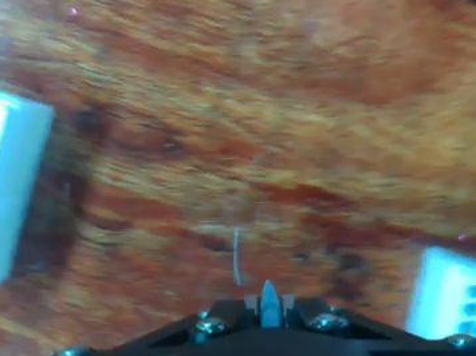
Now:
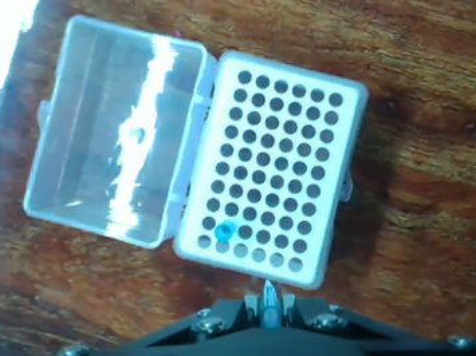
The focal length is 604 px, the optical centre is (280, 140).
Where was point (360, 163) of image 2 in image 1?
[56, 177]
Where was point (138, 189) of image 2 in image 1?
out of view
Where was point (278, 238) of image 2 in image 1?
out of view
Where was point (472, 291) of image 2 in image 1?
[164, 308]
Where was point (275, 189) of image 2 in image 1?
out of view
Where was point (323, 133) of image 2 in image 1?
out of view
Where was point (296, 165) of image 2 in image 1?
out of view
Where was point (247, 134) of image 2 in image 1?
out of view
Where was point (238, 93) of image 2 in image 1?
out of view
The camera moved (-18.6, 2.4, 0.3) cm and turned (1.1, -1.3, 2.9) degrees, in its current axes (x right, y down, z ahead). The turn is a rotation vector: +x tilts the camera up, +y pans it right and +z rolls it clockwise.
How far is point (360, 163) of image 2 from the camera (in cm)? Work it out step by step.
Match in image 1: (56, 177)
Lens distortion: small
Corrected for the turn = (56, 177) rotated by (-1.1, 1.3, -2.9) degrees = (74, 199)
Disparity in x = 74 - 360 = -286 px
Pixels from centre = 74 - 280 = -206 px
Depth = (focal length * move right - pixels from centre * move ahead) / disparity = (604 * (-18.6) - (-206) * 0.3) / (-286) = (-11234.4 - (-61.8)) / (-286) = -11172.6 / (-286) = 39.1 cm
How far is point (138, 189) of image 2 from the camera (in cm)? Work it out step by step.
Match in image 1: out of view, so can't triangulate
Estimated depth ≈ 38.9 cm
